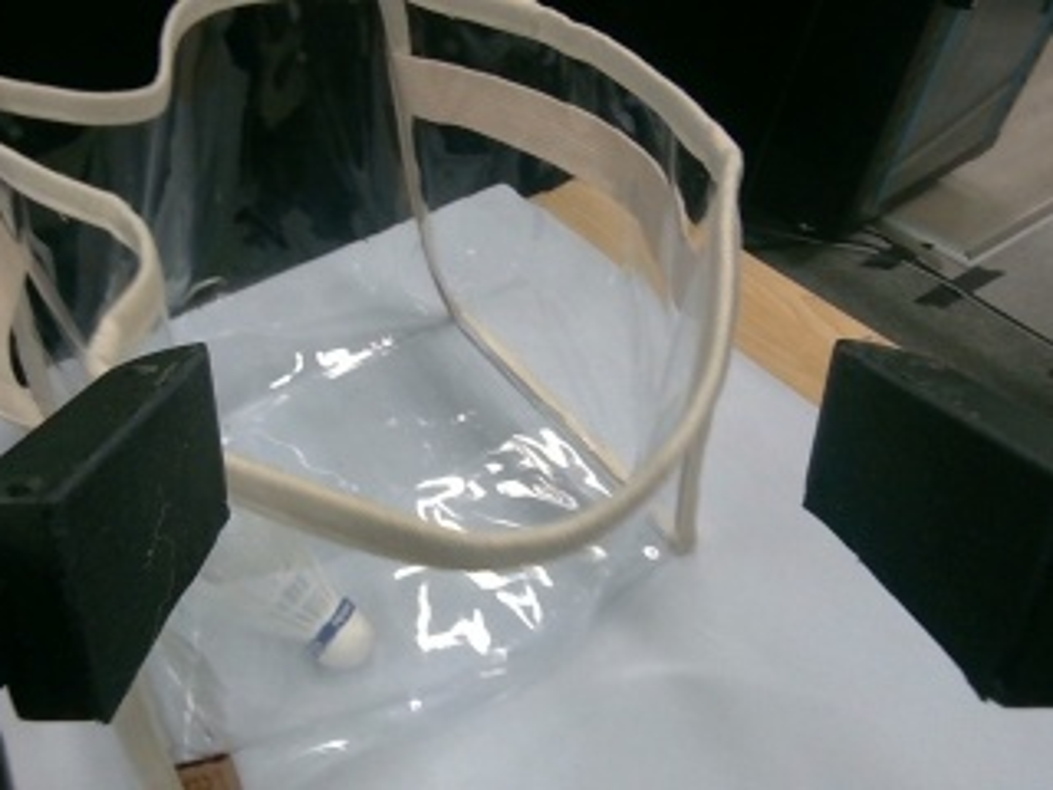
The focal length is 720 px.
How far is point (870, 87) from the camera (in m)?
1.279
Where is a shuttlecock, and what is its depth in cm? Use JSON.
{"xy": [264, 567], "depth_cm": 33.8}
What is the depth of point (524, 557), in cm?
11.7
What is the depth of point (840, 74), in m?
1.285
